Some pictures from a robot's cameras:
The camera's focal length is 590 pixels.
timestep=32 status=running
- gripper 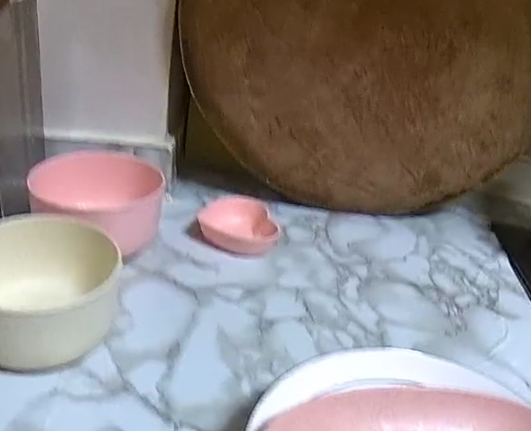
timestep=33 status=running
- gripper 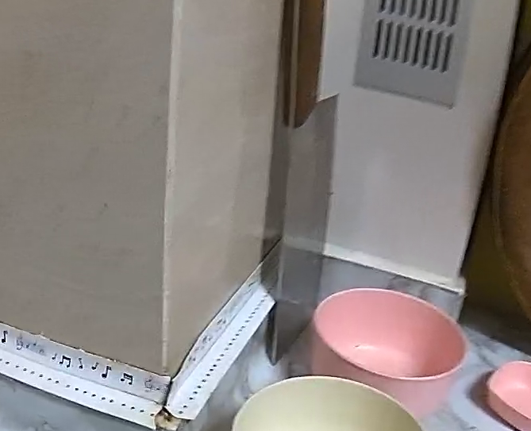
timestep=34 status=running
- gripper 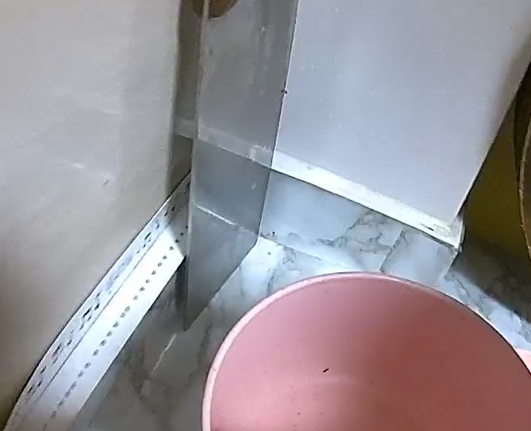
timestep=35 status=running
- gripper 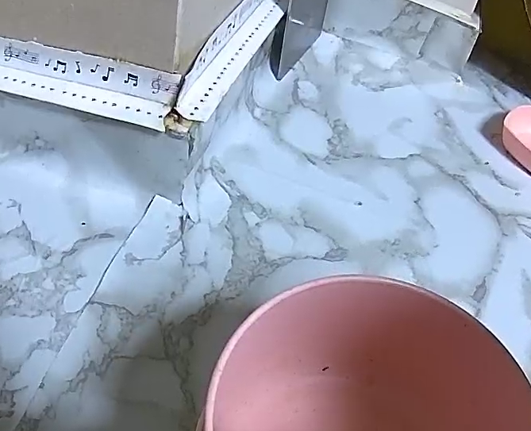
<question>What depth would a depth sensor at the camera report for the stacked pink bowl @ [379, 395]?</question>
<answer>In camera coordinates, the stacked pink bowl @ [379, 395] has a depth of 21.0 cm.</answer>
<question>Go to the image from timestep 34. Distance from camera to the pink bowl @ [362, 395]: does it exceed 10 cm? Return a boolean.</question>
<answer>True</answer>
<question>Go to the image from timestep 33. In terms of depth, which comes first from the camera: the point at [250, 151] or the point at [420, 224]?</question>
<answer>Of the point at [250, 151] and the point at [420, 224], the shallower in depth is the point at [250, 151].</answer>
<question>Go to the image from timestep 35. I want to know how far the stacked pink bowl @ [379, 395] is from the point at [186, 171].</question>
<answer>A string stretched from the stacked pink bowl @ [379, 395] to the point at [186, 171] would measure 15.7 cm.</answer>
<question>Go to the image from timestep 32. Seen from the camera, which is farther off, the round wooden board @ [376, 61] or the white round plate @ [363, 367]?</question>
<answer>Of the round wooden board @ [376, 61] and the white round plate @ [363, 367], the one with the larger depth is the round wooden board.</answer>
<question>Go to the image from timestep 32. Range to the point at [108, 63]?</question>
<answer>The point at [108, 63] has a depth from the camera of 52.9 cm.</answer>
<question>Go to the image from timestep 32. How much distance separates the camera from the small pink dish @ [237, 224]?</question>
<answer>The picture puts the small pink dish @ [237, 224] at a depth of 53.9 cm.</answer>
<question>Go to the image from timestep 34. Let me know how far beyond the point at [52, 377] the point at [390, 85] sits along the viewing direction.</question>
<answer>Behind the point at [52, 377], at a greater camera distance, sits the point at [390, 85], by 9.2 cm.</answer>
